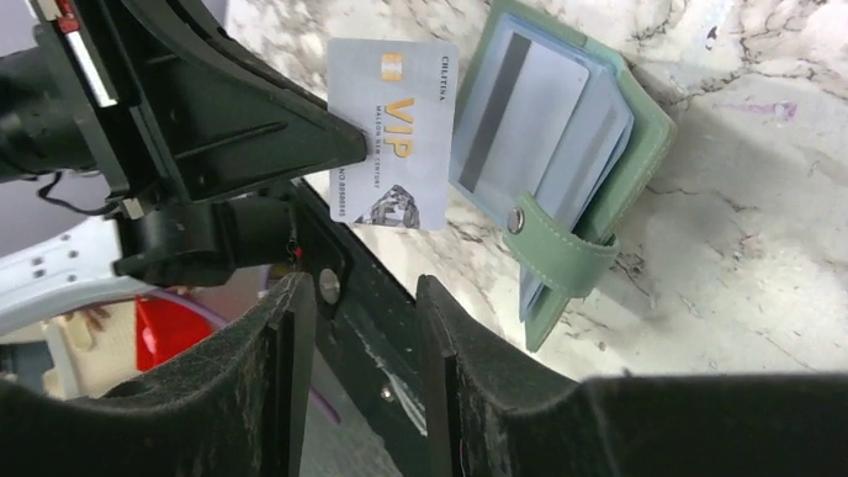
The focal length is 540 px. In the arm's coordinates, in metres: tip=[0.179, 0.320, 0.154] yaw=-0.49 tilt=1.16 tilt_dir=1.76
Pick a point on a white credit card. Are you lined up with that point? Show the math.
White credit card: at (392, 77)
Where the gripper would land if it went straight down: (528, 262)
Error right in the image: about -0.057 m
Error up in the image: about 0.071 m
Image right, in the arm's axes = (cos(yaw), sin(yaw)) = (cos(-0.49), sin(-0.49)) = (0.882, -0.471)
Image up, in the arm's axes = (-sin(yaw), cos(yaw)) = (0.471, 0.882)
Move = error right * image right + error up * image up = -0.057 * (0.882, -0.471) + 0.071 * (0.471, 0.882) = (-0.017, 0.089) m
Target = tip + move = (0.179, 0.320) + (-0.017, 0.089) = (0.162, 0.409) m
Distance to move = sqrt((-0.017)^2 + 0.089^2) = 0.091 m
Lined up (within 0.02 m)? 0.091 >= 0.02, so no
